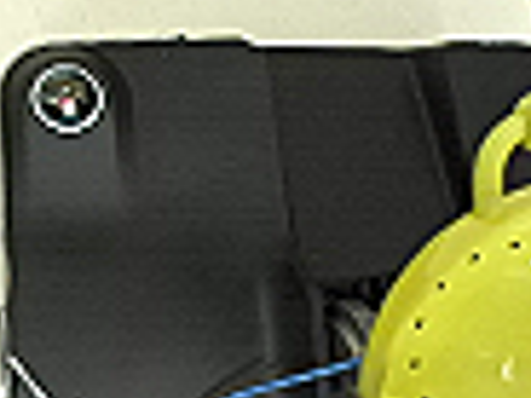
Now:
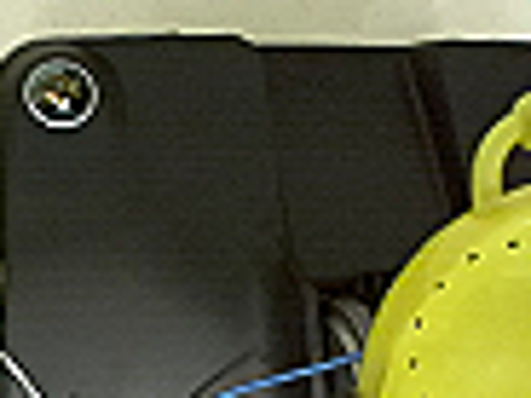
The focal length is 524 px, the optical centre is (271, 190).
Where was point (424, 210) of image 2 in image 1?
[429, 210]
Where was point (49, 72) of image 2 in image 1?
[54, 77]
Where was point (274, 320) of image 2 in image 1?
[280, 322]
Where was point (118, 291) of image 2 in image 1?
[124, 294]
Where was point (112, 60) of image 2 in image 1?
[118, 65]
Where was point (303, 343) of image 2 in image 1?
[308, 345]
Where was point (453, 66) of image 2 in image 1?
[457, 67]
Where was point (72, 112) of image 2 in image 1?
[77, 117]
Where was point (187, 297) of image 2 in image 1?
[193, 299]
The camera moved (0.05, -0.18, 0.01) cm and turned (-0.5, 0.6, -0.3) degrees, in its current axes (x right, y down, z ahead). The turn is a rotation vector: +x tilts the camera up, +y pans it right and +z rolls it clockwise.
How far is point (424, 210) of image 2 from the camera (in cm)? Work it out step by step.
Same point in image 1: (429, 210)
Lens distortion: small
With the camera's turn undone = (429, 210) rotated by (0.5, -0.6, 0.3) degrees = (423, 206)
Disparity in y = 206 - 210 = -4 px, too small to triangulate
Depth by eye ≈ 51.9 cm
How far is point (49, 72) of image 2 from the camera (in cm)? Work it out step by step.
Same point in image 1: (54, 77)
Lens distortion: small
With the camera's turn undone = (54, 77) rotated by (0.5, -0.6, 0.3) degrees = (48, 71)
Disparity in x = 48 - 49 = -1 px, too small to triangulate
Depth by eye ≈ 41.3 cm
